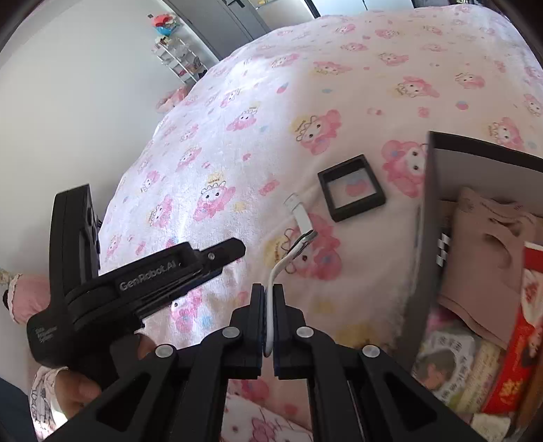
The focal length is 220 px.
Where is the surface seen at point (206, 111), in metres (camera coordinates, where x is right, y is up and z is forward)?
(-0.217, 0.375, 0.643)

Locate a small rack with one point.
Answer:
(176, 54)

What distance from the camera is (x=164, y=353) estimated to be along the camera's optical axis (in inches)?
2.33

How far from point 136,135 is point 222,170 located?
210.1 cm

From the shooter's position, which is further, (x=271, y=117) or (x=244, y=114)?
(x=244, y=114)

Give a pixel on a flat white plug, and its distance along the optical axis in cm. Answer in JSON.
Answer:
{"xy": [298, 214], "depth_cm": 27.5}

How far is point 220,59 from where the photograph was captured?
221.6 centimetres

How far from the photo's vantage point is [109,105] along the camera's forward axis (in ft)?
4.798

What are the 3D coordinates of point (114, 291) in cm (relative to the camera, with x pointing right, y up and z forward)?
(-8.6, -3.7, 9.0)

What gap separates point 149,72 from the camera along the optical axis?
5.513 ft

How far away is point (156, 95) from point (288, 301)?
2560mm

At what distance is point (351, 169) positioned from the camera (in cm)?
26.8

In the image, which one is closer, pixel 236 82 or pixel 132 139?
pixel 236 82

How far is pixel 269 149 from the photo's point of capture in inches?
14.27

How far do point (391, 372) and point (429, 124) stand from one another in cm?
33.3

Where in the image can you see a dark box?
(422,217)

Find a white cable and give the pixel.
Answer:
(281, 265)

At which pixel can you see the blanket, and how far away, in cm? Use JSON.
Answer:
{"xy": [304, 82], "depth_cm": 38.2}

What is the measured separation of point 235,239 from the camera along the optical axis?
186 mm

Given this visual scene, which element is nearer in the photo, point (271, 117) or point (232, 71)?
point (271, 117)

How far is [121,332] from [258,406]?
0.167 metres

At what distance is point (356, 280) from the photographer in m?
0.204
